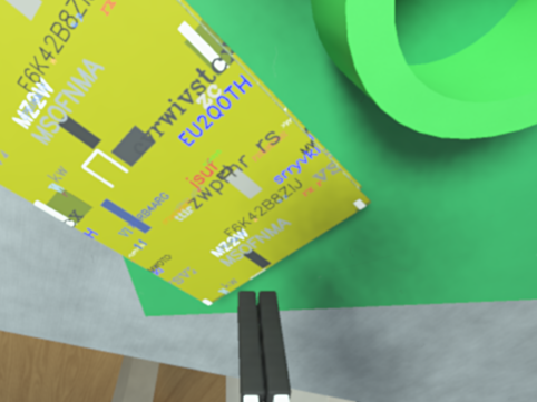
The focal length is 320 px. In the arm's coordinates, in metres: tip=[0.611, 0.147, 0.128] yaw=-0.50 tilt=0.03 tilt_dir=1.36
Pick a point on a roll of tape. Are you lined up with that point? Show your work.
Roll of tape: at (364, 27)
Spot straight below the gripper: (247, 191)
Error right in the image: about 0.031 m
Error up in the image: about 0.084 m
Image right, in the arm's axes = (cos(yaw), sin(yaw)) = (cos(-0.50), sin(-0.50)) = (0.878, -0.479)
Image up, in the arm's axes = (-sin(yaw), cos(yaw)) = (0.479, 0.878)
Move = error right * image right + error up * image up = 0.031 * (0.878, -0.479) + 0.084 * (0.479, 0.878) = (0.067, 0.059) m
Target = tip + move = (0.611, 0.147) + (0.067, 0.059) = (0.678, 0.206) m
Distance to move = sqrt(0.067^2 + 0.059^2) = 0.089 m
Lined up (within 0.02 m)? 0.089 >= 0.02, so no
